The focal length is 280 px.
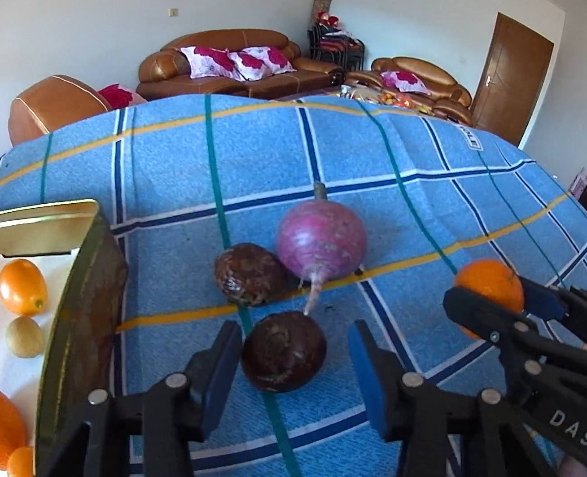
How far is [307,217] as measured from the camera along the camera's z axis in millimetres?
142

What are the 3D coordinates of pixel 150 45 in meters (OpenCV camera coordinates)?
(-1.261, -1.750, 1.743)

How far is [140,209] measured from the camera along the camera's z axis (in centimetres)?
18.1

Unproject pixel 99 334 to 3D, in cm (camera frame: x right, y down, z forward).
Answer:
(-9.9, 4.6, 10.7)

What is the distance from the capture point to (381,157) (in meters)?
0.231

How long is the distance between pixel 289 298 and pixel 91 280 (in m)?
0.109

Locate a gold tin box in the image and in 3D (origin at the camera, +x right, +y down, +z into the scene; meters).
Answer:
[77, 292], at (-0.096, 0.022, 0.093)

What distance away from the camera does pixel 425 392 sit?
6.3cm

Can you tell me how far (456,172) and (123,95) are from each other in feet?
6.099

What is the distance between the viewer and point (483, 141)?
0.294 m

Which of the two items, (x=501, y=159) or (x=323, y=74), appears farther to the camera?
(x=323, y=74)

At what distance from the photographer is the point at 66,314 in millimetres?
81

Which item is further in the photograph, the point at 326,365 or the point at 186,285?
the point at 186,285

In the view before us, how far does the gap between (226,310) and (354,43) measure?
403.9 centimetres

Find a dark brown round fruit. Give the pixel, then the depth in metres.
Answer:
[284, 351], 0.106 metres

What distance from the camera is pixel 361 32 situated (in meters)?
3.044

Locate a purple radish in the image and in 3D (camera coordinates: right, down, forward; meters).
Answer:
[321, 239], at (0.014, 0.000, 0.139)

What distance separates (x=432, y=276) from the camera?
17.8 centimetres

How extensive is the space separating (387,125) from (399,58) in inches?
145.14

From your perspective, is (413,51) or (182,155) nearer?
(182,155)
